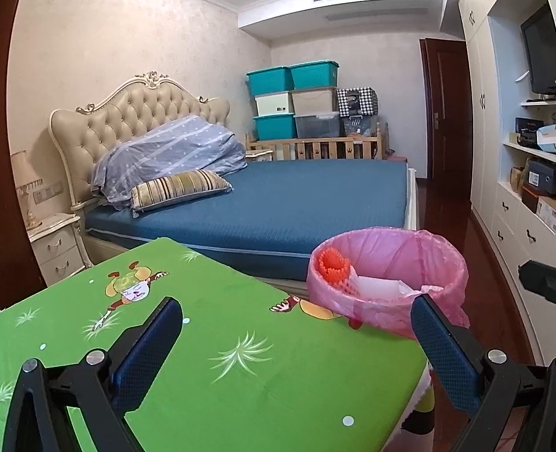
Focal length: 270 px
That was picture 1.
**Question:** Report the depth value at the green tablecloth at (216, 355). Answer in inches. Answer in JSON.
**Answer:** {"estimate_in": 10.7}

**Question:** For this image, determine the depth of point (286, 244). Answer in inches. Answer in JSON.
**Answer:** {"estimate_in": 35.0}

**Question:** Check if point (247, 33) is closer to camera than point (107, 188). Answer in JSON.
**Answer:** {"estimate": false}

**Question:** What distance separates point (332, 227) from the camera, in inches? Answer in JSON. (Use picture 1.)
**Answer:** {"estimate_in": 35.4}

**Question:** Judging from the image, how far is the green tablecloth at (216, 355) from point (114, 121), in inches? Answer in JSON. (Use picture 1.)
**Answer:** {"estimate_in": 85.8}

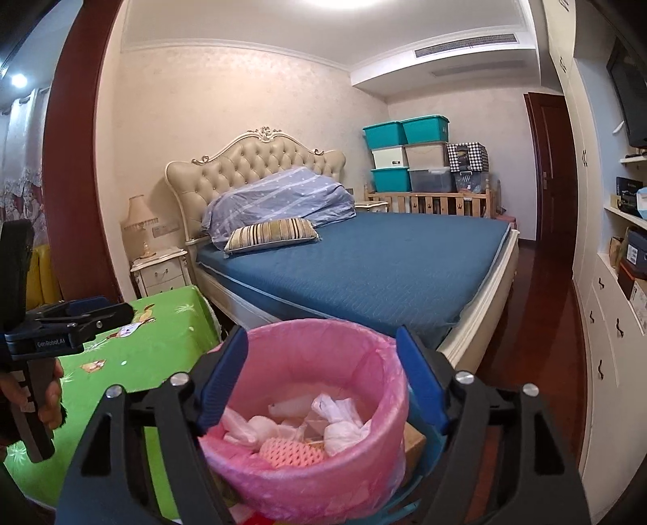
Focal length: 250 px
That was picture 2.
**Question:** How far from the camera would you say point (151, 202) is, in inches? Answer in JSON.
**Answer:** {"estimate_in": 67.6}

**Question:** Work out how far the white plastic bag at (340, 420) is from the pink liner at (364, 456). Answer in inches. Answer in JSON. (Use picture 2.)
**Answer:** {"estimate_in": 4.8}

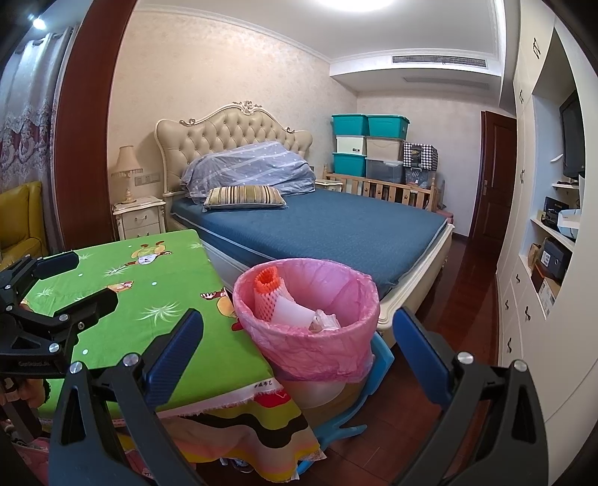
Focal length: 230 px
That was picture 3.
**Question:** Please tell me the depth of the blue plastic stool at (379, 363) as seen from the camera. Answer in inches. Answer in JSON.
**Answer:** {"estimate_in": 19.3}

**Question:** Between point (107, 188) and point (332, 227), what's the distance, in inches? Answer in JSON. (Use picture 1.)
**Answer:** {"estimate_in": 56.3}

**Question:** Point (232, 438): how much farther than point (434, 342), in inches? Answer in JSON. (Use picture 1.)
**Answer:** {"estimate_in": 3.8}

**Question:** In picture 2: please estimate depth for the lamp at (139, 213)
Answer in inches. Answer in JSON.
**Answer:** {"estimate_in": 59.6}

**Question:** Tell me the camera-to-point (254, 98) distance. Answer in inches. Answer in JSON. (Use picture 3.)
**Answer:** {"estimate_in": 92.1}

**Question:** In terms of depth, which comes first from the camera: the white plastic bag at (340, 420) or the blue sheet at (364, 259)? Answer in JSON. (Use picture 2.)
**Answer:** {"estimate": "white plastic bag"}

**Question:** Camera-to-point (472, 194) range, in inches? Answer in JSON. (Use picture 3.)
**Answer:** {"estimate_in": 110.1}

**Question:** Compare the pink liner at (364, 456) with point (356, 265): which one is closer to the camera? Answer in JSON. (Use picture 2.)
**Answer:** {"estimate": "pink liner at (364, 456)"}

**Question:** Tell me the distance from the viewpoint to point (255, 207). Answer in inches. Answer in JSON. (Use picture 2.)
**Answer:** {"estimate_in": 70.0}

